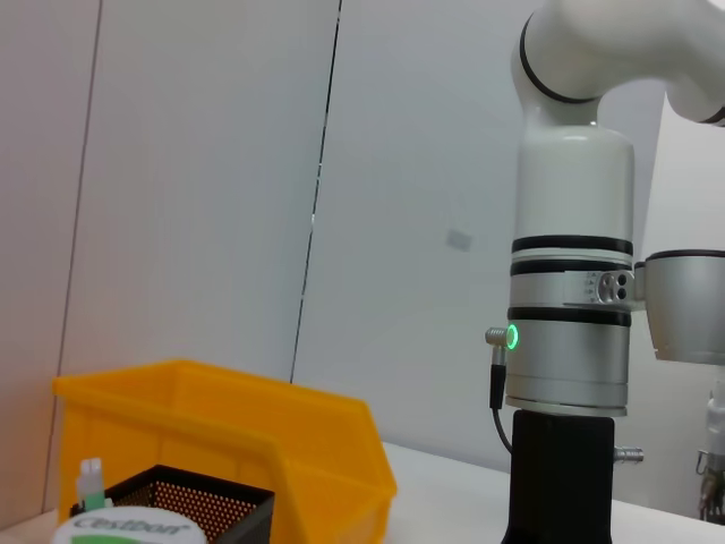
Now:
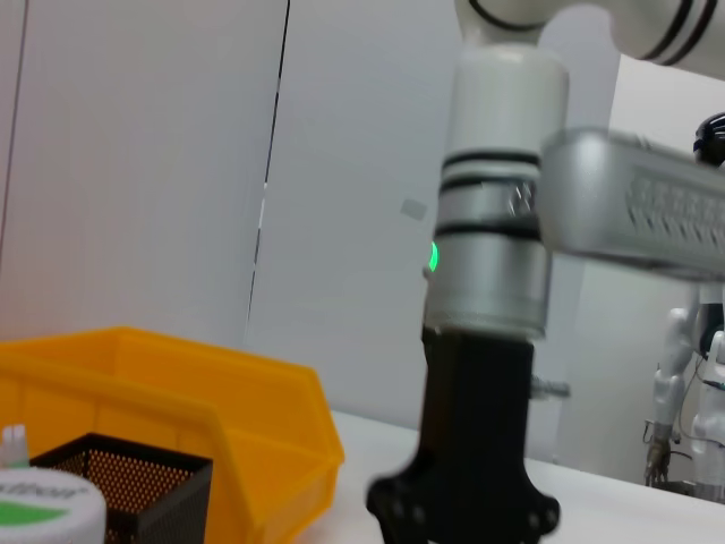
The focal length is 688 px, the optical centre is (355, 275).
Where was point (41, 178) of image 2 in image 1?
[106, 218]
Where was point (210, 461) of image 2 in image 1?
[272, 494]
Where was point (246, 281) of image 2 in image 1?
[294, 312]
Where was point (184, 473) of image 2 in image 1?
[246, 505]
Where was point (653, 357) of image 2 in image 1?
[704, 385]
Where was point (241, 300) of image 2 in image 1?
[290, 331]
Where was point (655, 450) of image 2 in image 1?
[709, 482]
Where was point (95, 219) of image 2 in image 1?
[155, 255]
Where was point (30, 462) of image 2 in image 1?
[105, 494]
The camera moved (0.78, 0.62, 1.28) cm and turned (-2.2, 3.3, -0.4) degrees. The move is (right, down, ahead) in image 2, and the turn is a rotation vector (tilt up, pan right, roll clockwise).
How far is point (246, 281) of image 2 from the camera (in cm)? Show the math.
In image 1: (294, 312)
Lens distortion: small
Without the rotation = (294, 312) rotated by (2.2, -3.3, 0.4) degrees = (254, 285)
Shift in x = 254 - 246 = 8 px, too small to triangulate
Estimated depth: about 89.4 cm
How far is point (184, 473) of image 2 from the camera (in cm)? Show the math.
In image 1: (246, 505)
Lens distortion: small
Without the rotation = (246, 505) rotated by (2.2, -3.3, 0.4) degrees = (205, 477)
Shift in x = 205 - 184 = 21 px
Pixels from centre = 205 - 355 = -150 px
Depth = (focal length * move right - pixels from centre * move ahead) / shift = (688 * 0.78 - (-150) * 1.28) / 21 = (536.64 - (-192)) / 21 = 728.64 / 21 = 34.7 cm
